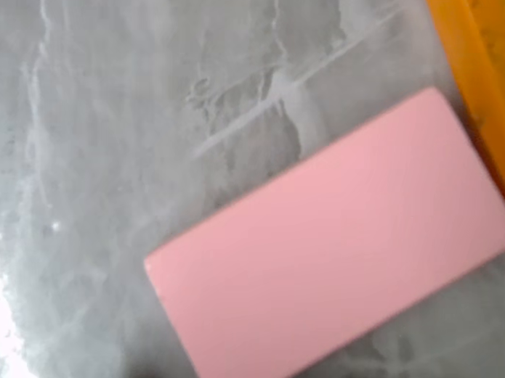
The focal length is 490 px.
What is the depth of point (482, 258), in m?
0.084
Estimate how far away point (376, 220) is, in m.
0.085
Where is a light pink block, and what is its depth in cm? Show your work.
Pixel: (330, 247)
Endpoints: (179, 337), (481, 160)
Span in pixels = √((481 - 179)² + (337 - 160)²) = 350 px
True span ≈ 6.0 cm
Depth = focal length × true span / span in pixels = 490 × 6.0 / 350 = 8.4 cm
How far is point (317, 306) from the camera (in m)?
0.085
